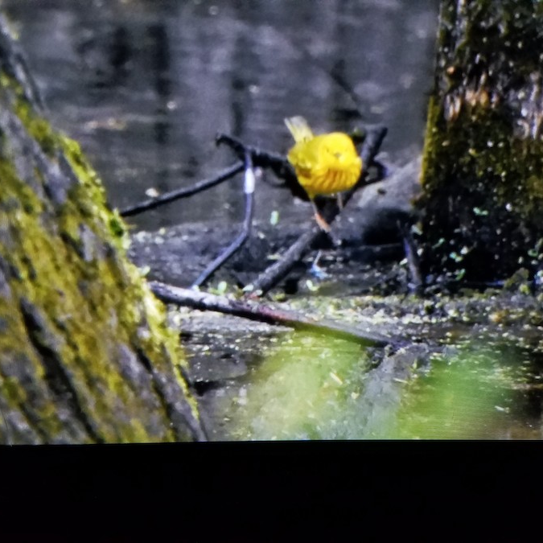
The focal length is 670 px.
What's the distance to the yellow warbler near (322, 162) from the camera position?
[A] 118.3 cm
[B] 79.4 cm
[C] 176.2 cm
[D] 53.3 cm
B
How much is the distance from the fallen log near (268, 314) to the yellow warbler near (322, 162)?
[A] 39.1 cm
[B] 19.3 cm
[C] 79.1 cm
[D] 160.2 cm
B
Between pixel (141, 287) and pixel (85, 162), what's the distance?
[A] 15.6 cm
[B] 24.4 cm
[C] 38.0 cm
A
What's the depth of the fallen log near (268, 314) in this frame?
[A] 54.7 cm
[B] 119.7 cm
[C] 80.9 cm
C
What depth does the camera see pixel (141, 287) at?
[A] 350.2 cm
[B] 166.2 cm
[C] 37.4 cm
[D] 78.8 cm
D
